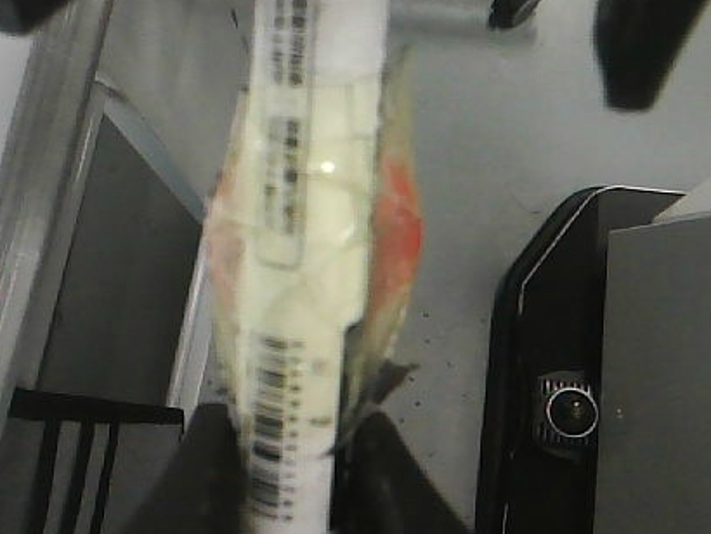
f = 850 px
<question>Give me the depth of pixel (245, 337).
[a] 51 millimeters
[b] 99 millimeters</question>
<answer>[b]</answer>
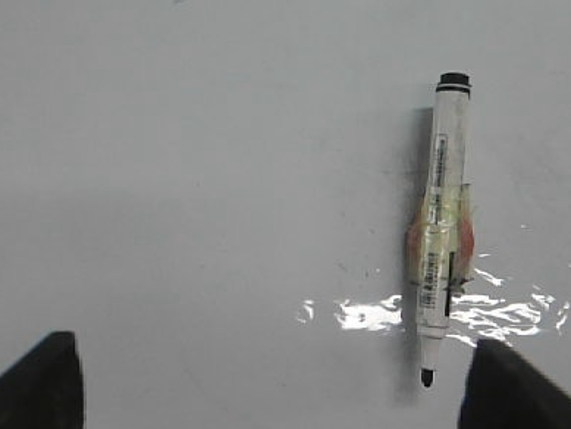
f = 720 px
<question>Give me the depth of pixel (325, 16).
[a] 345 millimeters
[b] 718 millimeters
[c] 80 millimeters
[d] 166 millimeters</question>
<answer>[a]</answer>
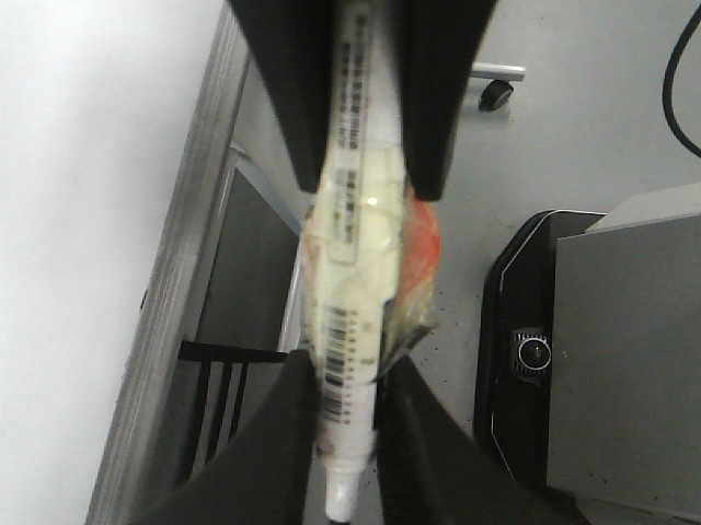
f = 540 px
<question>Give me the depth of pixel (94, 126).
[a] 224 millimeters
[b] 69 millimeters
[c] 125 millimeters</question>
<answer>[a]</answer>
